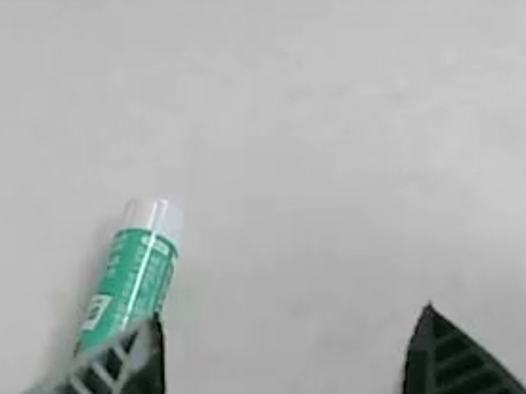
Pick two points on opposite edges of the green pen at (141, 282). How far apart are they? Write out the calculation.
True span ≈ 1.9 cm
Opposite edges: (102, 268), (166, 292)
Span in pixels = √((166 − 102)² + (292 − 268)²) = 68 px
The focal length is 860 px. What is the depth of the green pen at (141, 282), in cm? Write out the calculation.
Distance from the camera = focal length × true span ÷ span in pixels = 860 × 1.9 ÷ 68 = 24.0 cm
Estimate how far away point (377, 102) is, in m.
0.298
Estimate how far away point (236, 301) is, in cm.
25.0
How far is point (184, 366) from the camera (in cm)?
23.6
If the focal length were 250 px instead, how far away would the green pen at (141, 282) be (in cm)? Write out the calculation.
Distance from the camera = focal length × true span ÷ span in pixels = 250 × 1.9 ÷ 68 = 7.0 cm
